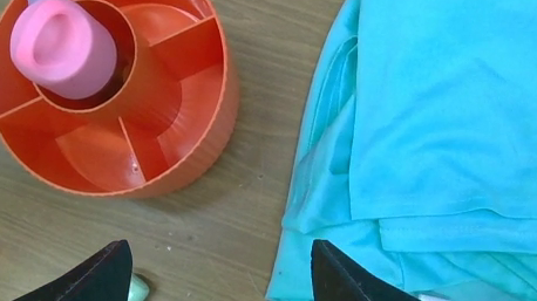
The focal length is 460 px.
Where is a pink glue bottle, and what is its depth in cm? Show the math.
Location: (63, 50)
Edges: (36, 82), (91, 16)
Span in the image = √((91 - 36)² + (82 - 16)²) = 86 px
Physical span ≈ 4.0 cm
Depth = focal length · physical span / span in the image = 460 · 4.0 / 86 = 21.4 cm
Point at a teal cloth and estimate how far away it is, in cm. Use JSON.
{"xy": [451, 162], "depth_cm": 31.6}
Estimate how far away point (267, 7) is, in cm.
35.5
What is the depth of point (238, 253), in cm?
34.7
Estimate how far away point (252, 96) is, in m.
0.353
